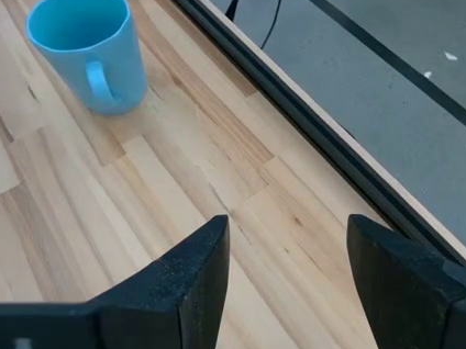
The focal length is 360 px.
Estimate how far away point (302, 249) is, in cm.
31.6
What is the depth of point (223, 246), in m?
0.090
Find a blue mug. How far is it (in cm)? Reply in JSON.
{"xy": [81, 33], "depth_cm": 36.0}
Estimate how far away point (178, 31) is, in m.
0.445
